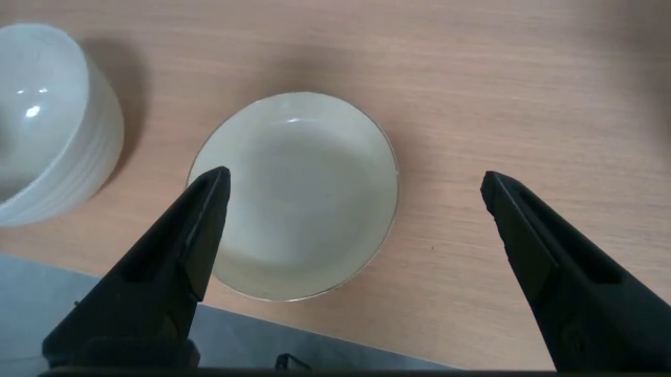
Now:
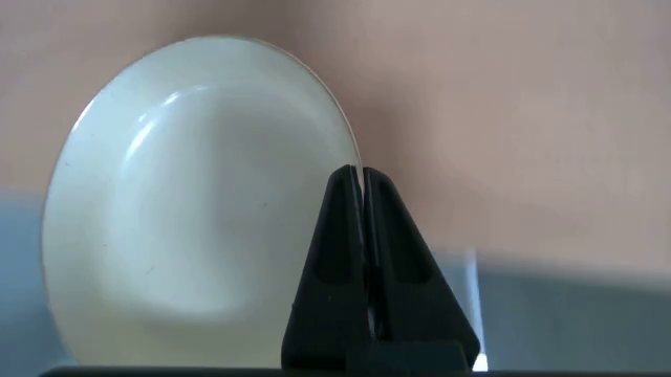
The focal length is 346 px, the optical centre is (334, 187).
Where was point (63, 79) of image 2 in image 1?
[132, 174]
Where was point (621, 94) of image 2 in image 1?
[600, 238]
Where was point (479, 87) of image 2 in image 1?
[481, 220]
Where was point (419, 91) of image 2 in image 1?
[430, 218]
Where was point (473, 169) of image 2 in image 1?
[475, 291]
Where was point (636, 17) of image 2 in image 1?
[607, 177]
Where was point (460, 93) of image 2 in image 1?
[465, 223]
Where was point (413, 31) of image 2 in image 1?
[427, 168]
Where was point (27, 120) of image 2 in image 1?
[94, 205]
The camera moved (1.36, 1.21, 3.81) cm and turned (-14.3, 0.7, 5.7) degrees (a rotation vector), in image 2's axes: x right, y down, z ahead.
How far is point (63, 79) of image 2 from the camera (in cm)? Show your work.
Match in image 1: (132, 174)
Lens distortion: small
Corrected for the turn = (132, 174) rotated by (14.3, -0.7, -5.7) degrees = (114, 106)
Disparity in x = 114 − 63 = 51 px
Pixels from centre = 114 − 334 = -220 px
Depth = (focal length × move right − pixels from centre × move ahead) ÷ disparity = (346 × 1.36 − (-220) × 3.81) ÷ 51 = (470.56 − (-838.2)) ÷ 51 = 1308.76 ÷ 51 = 25.7 cm
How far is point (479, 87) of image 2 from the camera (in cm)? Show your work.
Match in image 1: (481, 220)
Lens distortion: small
Corrected for the turn = (481, 220) rotated by (14.3, -0.7, -5.7) degrees = (476, 119)
Disparity in y = 119 − 87 = 32 px
Pixels from centre = 119 − 187 = -68 px
Depth = (focal length × move down − pixels from centre × move ahead) ÷ disparity = (346 × 1.21 − (-68) × 3.81) ÷ 32 = (418.66 − (-259.08)) ÷ 32 = 677.74 ÷ 32 = 21.2 cm
